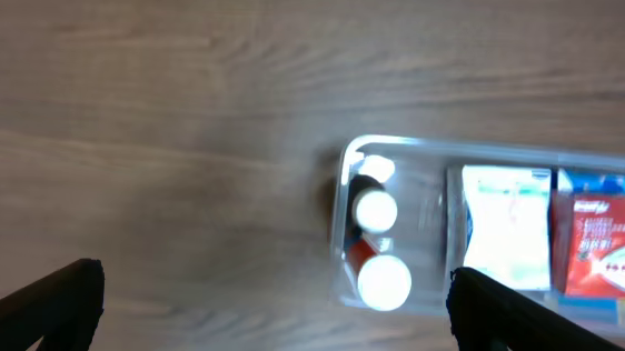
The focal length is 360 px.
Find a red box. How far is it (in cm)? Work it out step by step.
Location: (598, 257)
Edges: (591, 194), (591, 296)
Span in the image = 296 - 194 = 102 px
Physical span: about 8.5 cm
Depth = focal length * physical span / span in the image = 360 * 8.5 / 102 = 30.0 cm
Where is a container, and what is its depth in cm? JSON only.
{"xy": [403, 166], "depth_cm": 37.2}
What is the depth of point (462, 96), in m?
0.373
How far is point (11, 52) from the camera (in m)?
0.383
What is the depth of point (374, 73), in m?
0.375
